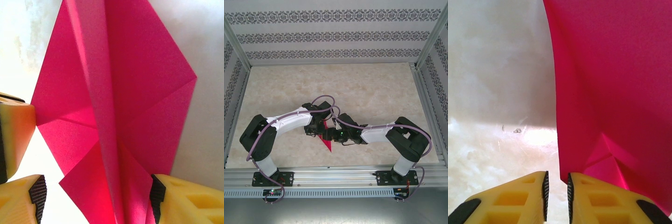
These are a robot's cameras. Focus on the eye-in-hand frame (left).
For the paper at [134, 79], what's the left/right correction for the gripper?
1.8 centimeters right
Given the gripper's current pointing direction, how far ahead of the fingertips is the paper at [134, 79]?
2.2 centimeters
